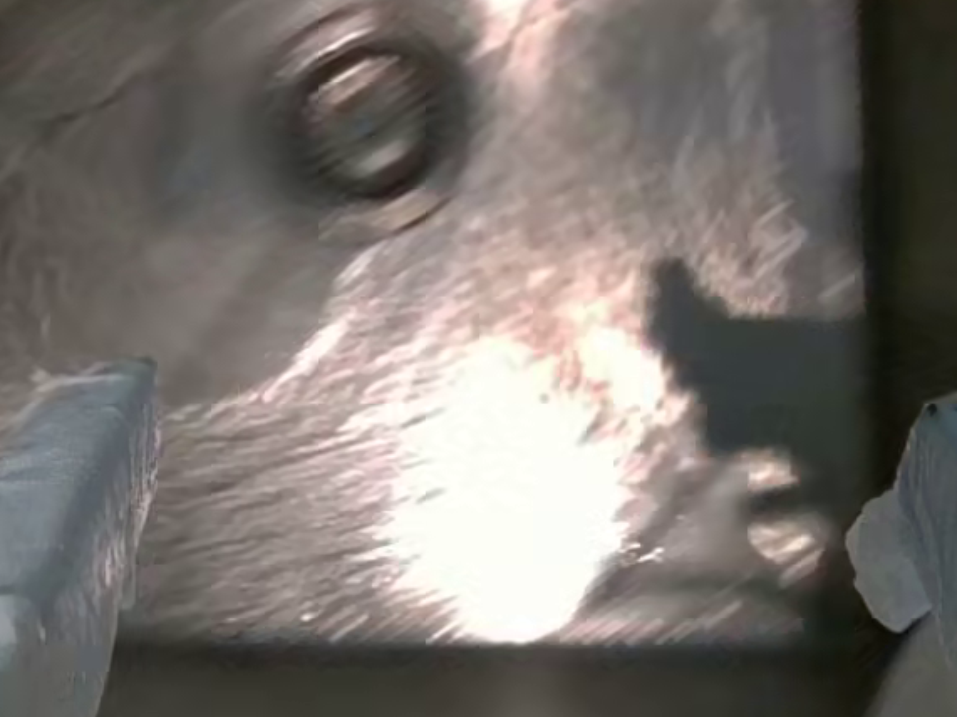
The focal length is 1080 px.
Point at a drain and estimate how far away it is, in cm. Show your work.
Location: (369, 82)
Edge pixels: (369, 9), (369, 233)
Span in the image = 233 - 9 = 224 px
Physical span: about 11.7 cm
Depth = focal length * physical span / span in the image = 1080 * 11.7 / 224 = 56.4 cm
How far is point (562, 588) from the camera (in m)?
0.53
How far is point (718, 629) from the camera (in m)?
0.51
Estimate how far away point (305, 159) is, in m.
0.57
